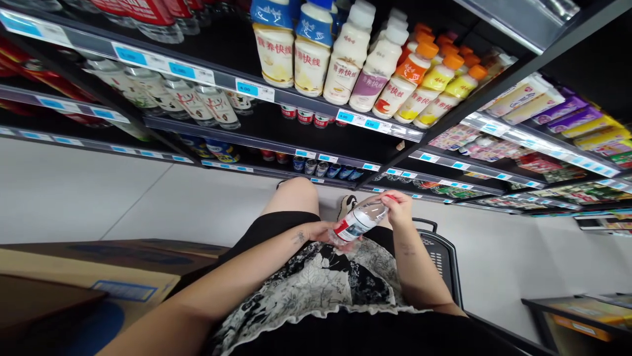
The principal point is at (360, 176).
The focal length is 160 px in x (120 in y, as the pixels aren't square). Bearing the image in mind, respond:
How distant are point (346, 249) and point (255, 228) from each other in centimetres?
24.2

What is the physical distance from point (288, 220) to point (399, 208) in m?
0.30

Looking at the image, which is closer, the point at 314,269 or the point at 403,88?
the point at 314,269

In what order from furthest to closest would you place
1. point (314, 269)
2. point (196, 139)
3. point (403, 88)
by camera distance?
point (196, 139) → point (403, 88) → point (314, 269)

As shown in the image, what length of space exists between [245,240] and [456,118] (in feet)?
2.23

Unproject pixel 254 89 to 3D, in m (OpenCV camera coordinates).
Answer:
(-0.242, -0.264, 0.360)

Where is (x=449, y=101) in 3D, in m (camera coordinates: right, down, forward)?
(0.221, -0.246, 0.388)

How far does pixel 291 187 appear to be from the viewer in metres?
0.47

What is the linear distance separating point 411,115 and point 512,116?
0.27 meters

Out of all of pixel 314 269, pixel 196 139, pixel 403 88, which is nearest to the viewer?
pixel 314 269

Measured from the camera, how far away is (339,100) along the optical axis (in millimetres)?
391

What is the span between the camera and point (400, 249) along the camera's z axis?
0.34 meters

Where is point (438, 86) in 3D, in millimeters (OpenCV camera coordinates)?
(175, -266, 350)

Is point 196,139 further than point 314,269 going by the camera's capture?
Yes

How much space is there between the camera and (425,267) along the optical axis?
31.5cm

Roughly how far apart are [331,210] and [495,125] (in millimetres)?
911

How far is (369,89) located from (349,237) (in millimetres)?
435

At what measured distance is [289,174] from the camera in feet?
3.27

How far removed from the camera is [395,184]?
45.84 inches

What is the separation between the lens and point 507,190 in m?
1.03

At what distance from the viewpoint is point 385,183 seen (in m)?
1.14

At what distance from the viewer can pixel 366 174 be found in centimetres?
92.3
